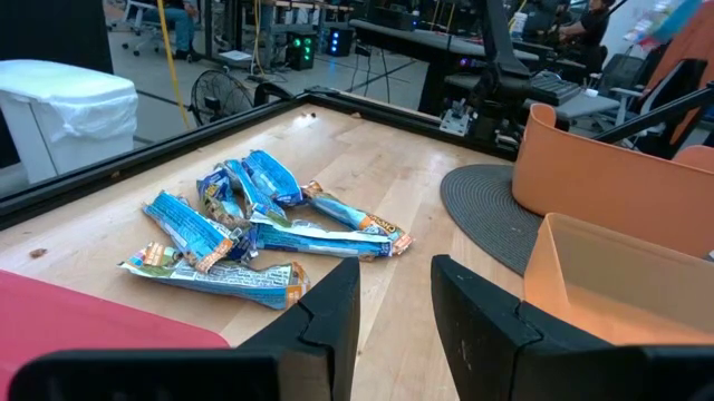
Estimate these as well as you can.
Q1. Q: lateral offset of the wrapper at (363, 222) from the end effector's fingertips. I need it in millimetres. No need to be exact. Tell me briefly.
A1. 8 millimetres left, more or less.

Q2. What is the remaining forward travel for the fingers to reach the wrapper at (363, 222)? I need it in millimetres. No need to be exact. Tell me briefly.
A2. 234 millimetres or so.

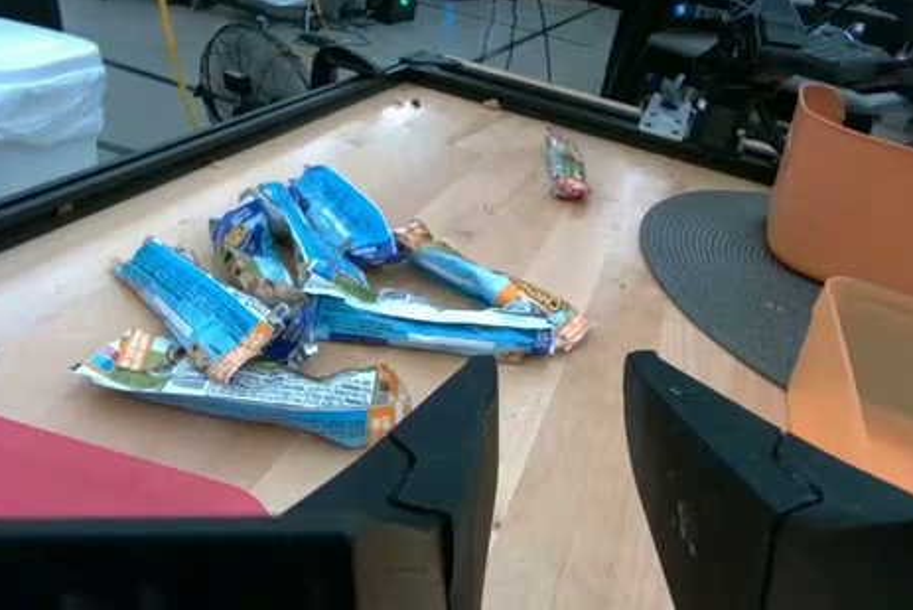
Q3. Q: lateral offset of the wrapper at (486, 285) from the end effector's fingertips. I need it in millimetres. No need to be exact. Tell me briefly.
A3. 18 millimetres left, more or less.

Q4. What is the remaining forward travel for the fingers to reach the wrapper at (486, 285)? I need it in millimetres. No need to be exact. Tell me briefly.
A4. 241 millimetres or so.

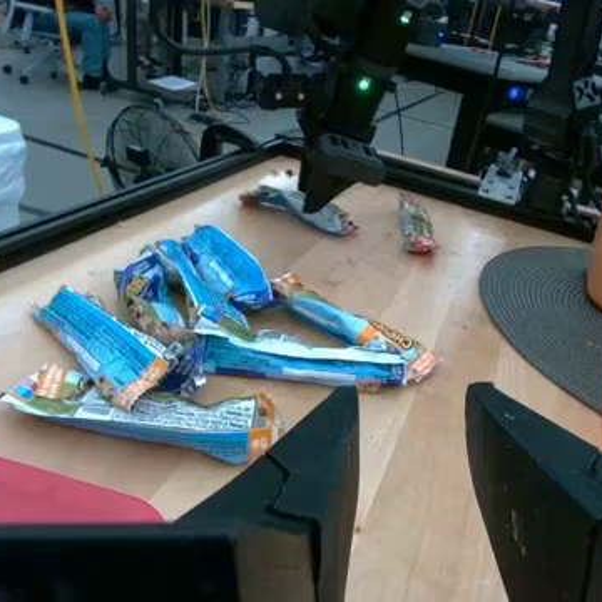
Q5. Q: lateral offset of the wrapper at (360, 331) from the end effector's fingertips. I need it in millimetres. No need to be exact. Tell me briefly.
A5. 10 millimetres left, more or less.

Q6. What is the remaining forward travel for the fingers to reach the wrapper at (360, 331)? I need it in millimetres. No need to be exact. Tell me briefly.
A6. 236 millimetres or so.

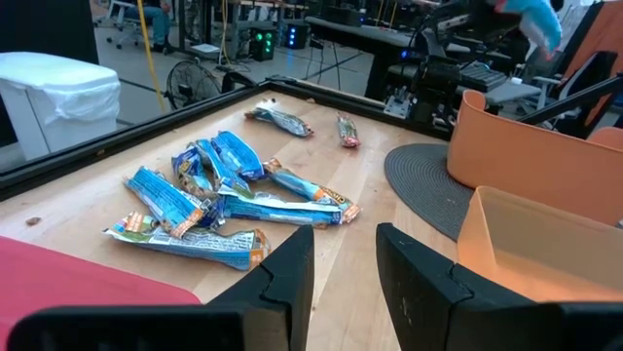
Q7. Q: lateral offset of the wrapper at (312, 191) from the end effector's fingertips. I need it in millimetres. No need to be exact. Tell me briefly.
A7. 12 millimetres left, more or less.

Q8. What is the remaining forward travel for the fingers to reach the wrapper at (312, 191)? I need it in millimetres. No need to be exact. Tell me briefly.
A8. 238 millimetres or so.

